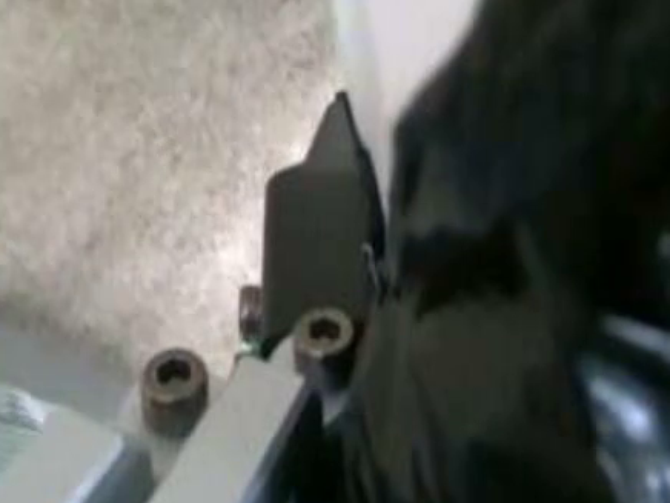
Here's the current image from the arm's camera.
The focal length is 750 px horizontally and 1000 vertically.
In this image, is the surface at (111, 485) over 6.1 inches away from the camera? Format: JSON
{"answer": false}

If you measured from the camera, would the surface at (278, 491) or the surface at (37, 17) be closer? Format: JSON
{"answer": "surface at (278, 491)"}

depth of the surface at (180, 62)
Use inches. Format: JSON
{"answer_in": 13.4}

What distance separates the surface at (246, 97) from the camera? Use inches. Format: JSON
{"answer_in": 14.4}

Check the photo: how much farther is the surface at (114, 313) than the surface at (177, 403)? Use inches. Format: JSON
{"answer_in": 11.4}

How far would I have to move to get from the surface at (278, 491) to the surface at (246, 97) in a straight line? Use inches. Format: JSON
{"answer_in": 11.7}

